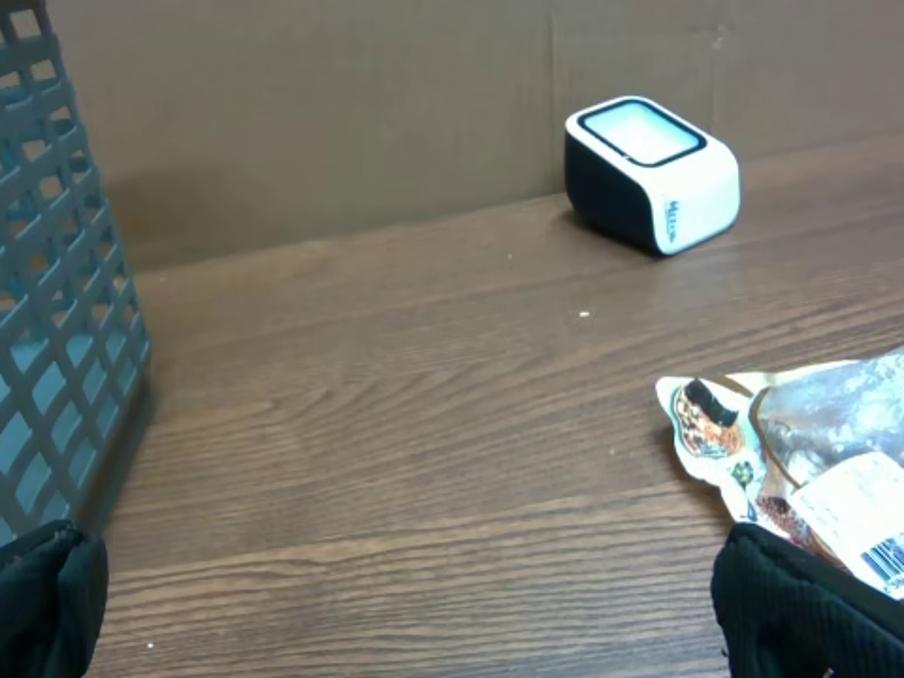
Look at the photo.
The barcode label at <899, 537> is how far from the camera in mm? No need to be exact. 216 mm
am i left of the barcode label at <899, 537> yes
